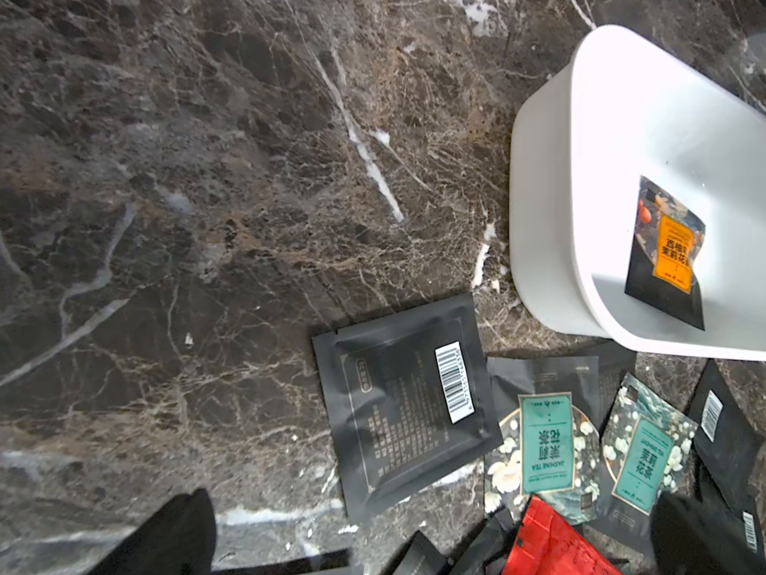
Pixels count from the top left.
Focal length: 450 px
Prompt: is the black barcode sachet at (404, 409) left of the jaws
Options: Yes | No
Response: Yes

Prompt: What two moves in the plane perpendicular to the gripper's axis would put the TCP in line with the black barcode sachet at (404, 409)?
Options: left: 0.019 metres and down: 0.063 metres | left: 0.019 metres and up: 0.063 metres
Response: left: 0.019 metres and down: 0.063 metres

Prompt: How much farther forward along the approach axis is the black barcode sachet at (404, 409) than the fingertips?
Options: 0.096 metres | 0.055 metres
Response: 0.096 metres

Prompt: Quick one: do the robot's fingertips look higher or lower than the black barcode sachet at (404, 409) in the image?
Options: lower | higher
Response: lower

